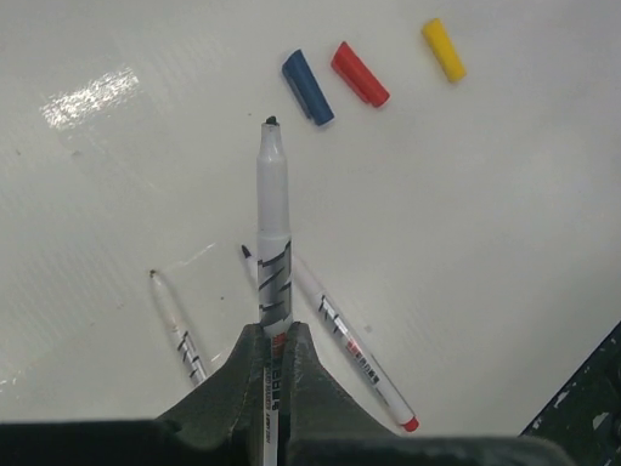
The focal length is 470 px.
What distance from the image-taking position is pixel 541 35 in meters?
0.354

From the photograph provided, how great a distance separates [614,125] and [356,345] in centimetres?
28.5

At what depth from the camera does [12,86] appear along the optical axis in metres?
0.214

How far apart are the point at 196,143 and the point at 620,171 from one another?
32.9cm

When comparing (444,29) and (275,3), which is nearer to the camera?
(275,3)

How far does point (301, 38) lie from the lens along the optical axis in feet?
0.903

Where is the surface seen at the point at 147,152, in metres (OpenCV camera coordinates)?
(-0.081, -0.040, 0.234)

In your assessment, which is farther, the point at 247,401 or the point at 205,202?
the point at 205,202

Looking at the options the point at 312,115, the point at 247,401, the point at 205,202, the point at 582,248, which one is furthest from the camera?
the point at 582,248

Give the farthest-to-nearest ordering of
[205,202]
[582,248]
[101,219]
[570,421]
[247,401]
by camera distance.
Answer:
1. [582,248]
2. [570,421]
3. [205,202]
4. [101,219]
5. [247,401]

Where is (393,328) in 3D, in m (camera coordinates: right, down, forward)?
(0.049, 0.056, 0.278)

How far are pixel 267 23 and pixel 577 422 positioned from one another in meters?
0.333

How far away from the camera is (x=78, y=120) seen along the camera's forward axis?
0.733ft

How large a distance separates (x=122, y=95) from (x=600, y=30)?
0.367m

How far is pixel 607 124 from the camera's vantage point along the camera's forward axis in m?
0.373

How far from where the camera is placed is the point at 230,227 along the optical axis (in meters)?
0.246

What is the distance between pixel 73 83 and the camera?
225 millimetres

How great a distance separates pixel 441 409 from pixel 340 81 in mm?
207

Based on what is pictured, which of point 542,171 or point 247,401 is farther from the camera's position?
point 542,171

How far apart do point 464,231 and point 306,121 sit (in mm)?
124

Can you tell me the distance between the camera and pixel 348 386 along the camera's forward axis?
262 millimetres

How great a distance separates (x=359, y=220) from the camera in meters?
0.277

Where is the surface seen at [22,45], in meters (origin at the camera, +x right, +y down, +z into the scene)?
(-0.132, -0.086, 0.218)
